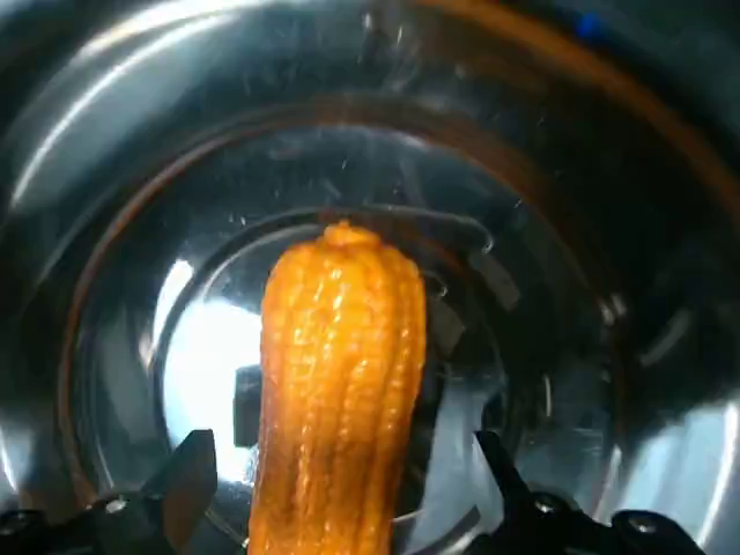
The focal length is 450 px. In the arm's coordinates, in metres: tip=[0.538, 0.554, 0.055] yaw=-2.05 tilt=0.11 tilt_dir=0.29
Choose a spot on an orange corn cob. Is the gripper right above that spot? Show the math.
Orange corn cob: at (338, 374)
Spot straight below the gripper: (347, 436)
Offset right in the image: about 0.002 m
Offset up in the image: about 0.029 m
Image right, in the arm's axes = (cos(yaw), sin(yaw)) = (cos(-2.05), sin(-2.05)) = (-0.461, -0.887)
Image up, in the arm's axes = (-sin(yaw), cos(yaw)) = (0.887, -0.461)
Move = offset right * image right + offset up * image up = 0.002 * (-0.461, -0.887) + 0.029 * (0.887, -0.461) = (0.025, -0.015) m
Goal = tip + move = (0.538, 0.554) + (0.025, -0.015) = (0.563, 0.539) m
Distance to move = sqrt(0.025^2 + (-0.015)^2) = 0.029 m
Lined up (within 0.02 m)? 0.029 >= 0.02, so no
